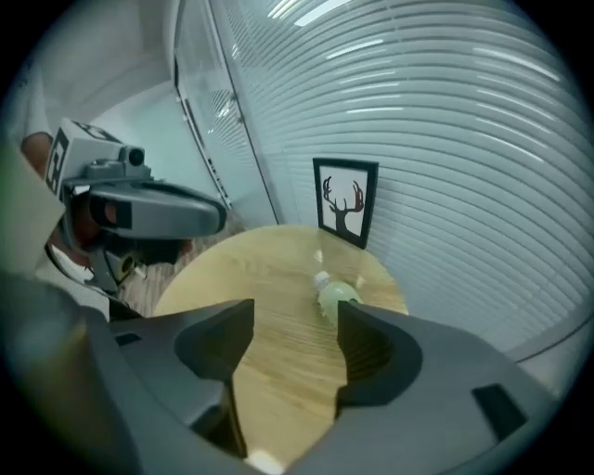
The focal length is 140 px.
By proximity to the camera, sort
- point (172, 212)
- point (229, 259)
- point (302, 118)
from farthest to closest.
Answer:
point (229, 259)
point (302, 118)
point (172, 212)

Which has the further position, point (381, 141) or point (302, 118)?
point (302, 118)

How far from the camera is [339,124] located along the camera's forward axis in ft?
0.81

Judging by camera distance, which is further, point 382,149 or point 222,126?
point 222,126

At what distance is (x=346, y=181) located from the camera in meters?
0.28

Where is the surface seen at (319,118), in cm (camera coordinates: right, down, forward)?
(5.4, -27.1, 26.7)

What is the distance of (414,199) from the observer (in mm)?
216

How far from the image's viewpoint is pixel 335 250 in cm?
34.6

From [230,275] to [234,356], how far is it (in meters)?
0.30

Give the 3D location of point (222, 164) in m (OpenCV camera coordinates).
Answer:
(-0.570, -0.546, 0.940)

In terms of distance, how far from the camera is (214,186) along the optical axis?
1584 millimetres

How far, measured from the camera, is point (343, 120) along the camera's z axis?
0.23m

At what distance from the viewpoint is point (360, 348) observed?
58 millimetres

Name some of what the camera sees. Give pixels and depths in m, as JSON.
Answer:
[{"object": "bottle", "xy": [336, 295], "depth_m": 0.203}]

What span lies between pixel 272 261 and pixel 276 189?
0.38 metres

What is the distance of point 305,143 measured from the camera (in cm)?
34.4

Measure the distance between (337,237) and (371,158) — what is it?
0.705 feet

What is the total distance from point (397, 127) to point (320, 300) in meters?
0.32
